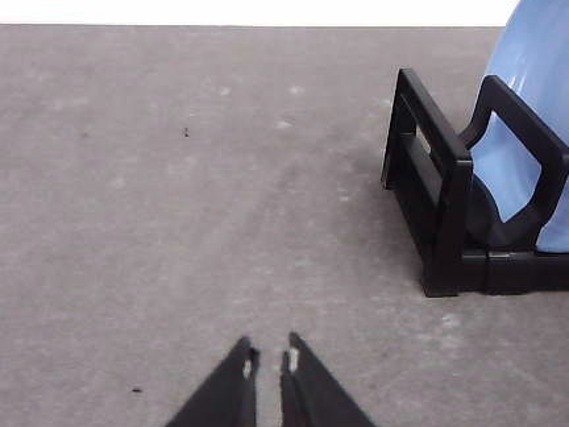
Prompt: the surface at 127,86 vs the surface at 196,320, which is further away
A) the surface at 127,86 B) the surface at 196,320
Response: A

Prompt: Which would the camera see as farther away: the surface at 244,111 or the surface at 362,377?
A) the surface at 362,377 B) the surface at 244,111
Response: B

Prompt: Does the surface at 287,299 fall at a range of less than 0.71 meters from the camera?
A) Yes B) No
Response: A

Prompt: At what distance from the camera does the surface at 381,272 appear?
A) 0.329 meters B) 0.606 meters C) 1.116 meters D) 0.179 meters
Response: A

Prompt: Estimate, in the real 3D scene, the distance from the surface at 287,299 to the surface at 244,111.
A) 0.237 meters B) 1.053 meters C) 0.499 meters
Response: A

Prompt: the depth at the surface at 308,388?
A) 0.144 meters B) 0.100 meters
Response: B

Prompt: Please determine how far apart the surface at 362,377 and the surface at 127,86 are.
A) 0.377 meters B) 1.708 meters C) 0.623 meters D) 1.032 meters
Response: A

